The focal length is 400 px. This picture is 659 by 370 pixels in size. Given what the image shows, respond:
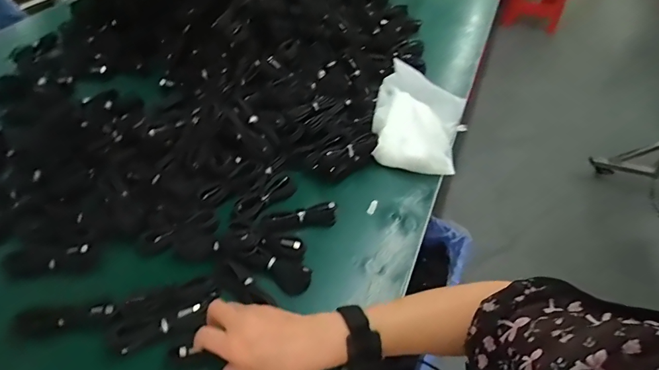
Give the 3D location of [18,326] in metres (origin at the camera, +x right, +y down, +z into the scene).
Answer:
(-0.348, 0.159, 0.451)

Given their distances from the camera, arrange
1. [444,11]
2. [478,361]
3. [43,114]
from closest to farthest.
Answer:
[478,361], [43,114], [444,11]

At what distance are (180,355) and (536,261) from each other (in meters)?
2.07

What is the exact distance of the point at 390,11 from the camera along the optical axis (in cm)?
100.9

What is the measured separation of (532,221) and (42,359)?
6.676 feet

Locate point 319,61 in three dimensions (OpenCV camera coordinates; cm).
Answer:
(-1.9, -23.8, 77.5)

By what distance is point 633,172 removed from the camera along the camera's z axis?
5.535 ft

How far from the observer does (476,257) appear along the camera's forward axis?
2.23 meters

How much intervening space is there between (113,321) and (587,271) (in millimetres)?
2060

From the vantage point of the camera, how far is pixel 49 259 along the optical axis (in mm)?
513

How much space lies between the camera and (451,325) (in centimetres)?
41.4

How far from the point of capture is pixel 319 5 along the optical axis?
775 millimetres

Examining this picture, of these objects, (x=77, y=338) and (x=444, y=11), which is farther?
(x=444, y=11)

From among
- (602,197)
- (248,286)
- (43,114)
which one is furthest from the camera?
(602,197)

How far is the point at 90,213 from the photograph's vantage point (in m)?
0.56

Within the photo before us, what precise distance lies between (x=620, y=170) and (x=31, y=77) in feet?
6.63

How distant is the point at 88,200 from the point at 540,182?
181.5 cm

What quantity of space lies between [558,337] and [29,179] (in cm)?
69.3

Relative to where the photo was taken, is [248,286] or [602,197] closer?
[248,286]

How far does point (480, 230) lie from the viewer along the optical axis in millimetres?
2134

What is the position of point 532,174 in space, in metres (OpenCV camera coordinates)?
(0.931, -0.047, 1.845)

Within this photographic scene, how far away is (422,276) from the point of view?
4.035 feet

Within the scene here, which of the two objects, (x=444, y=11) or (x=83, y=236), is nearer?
(x=83, y=236)
